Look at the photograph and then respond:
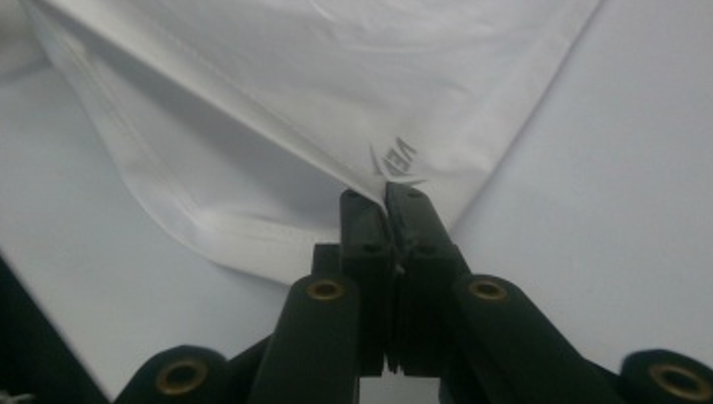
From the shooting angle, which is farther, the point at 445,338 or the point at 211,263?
the point at 211,263

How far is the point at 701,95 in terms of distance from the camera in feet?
0.709

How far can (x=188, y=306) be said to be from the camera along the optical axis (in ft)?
0.503

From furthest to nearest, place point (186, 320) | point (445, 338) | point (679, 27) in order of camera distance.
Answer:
point (679, 27) → point (186, 320) → point (445, 338)

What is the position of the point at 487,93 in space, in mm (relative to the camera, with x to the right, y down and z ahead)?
(62, -51, 211)

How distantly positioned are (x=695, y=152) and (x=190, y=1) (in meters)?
0.261

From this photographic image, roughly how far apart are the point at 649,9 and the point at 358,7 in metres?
0.166

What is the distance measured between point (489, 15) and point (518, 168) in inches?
4.17

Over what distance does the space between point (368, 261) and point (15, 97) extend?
228 mm

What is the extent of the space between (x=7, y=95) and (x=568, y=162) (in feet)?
0.892

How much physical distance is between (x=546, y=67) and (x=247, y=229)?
0.548 feet

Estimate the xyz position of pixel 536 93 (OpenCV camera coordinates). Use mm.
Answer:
(86, -52, 212)

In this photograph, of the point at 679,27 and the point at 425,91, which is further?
the point at 679,27

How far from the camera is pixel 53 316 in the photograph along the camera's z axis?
150 mm

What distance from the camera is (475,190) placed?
180mm

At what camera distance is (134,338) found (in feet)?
0.481

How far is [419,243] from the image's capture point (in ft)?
0.272

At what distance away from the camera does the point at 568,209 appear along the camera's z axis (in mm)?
178

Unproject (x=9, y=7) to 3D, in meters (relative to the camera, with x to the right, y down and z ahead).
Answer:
(-0.202, -0.114, 0.243)

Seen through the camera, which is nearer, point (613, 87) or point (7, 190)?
point (7, 190)

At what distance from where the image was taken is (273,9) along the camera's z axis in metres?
0.243

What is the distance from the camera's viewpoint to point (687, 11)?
0.255 meters

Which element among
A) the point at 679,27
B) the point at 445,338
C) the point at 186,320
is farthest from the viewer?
the point at 679,27
